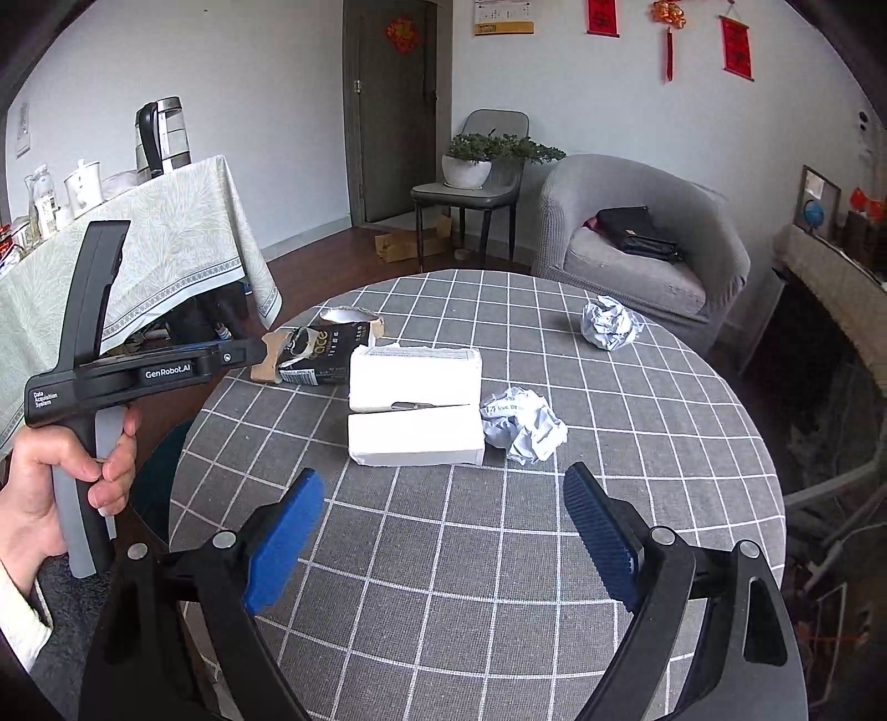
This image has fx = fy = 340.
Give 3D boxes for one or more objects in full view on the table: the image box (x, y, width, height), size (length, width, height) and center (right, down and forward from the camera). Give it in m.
- white cardboard box: [348, 401, 137, 65], [0.073, 0.022, 0.038], [-0.016, 0.050, 0.188] m
- white cardboard box: [349, 346, 133, 67], [0.073, 0.027, 0.057], [-0.017, 0.025, 0.204] m

